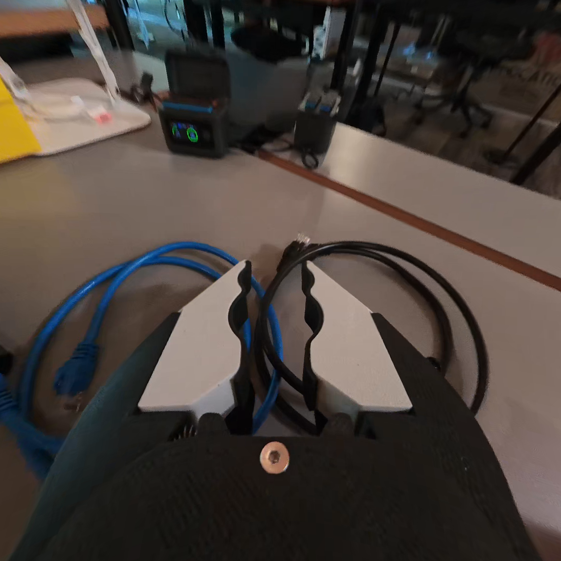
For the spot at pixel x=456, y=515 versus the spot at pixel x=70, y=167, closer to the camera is the spot at pixel x=456, y=515.
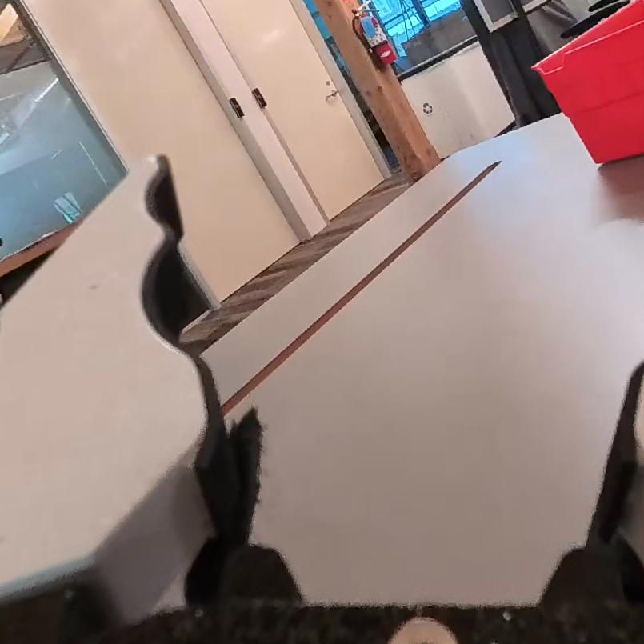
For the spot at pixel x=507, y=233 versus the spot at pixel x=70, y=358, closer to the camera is the spot at pixel x=70, y=358.
